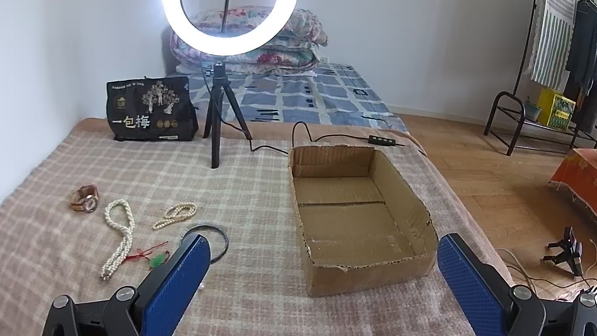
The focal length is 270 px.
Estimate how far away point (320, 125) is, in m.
0.727
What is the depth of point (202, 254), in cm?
9.6
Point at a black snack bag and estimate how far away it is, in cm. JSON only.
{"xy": [145, 110], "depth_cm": 52.6}
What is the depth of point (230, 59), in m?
1.158
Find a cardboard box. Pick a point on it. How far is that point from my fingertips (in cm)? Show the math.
Where the fingertips would meet: pixel (325, 231), depth: about 12.9 cm
Cardboard box: pixel (364, 229), depth: about 39.8 cm
Ahead = object depth - fingertip depth = 39.8 - 12.9 = 26.9 cm
Right of the fingertips: about 6.2 cm
Down from the fingertips: about 7.3 cm
Distance = sqrt(ahead^2 + right^2 + down^2) = sqrt(26.9^2 + 6.2^2 + 7.3^2) = 28.6 cm
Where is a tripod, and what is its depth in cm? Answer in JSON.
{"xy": [220, 82], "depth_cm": 50.0}
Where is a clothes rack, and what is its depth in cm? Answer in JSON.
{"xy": [523, 122], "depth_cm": 142.6}
